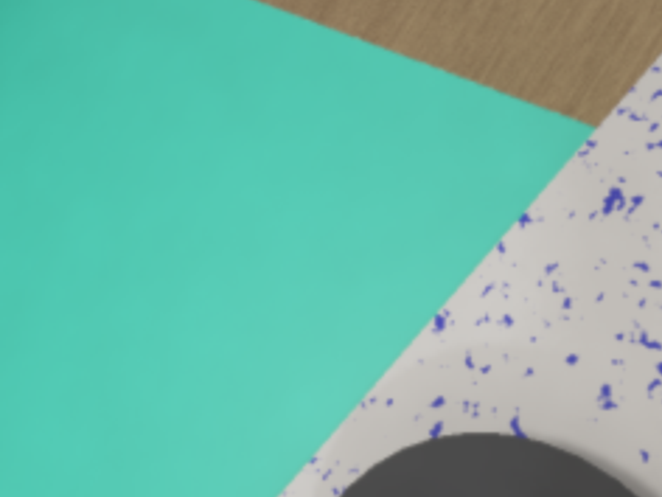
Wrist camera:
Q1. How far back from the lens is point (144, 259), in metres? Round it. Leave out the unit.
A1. 0.46

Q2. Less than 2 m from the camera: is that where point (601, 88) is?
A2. yes

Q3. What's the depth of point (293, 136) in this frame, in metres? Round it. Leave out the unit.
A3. 0.44

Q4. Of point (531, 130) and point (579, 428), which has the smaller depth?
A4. point (579, 428)

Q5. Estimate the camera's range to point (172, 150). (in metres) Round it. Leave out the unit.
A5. 0.49

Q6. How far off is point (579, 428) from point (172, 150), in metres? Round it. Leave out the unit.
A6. 0.34

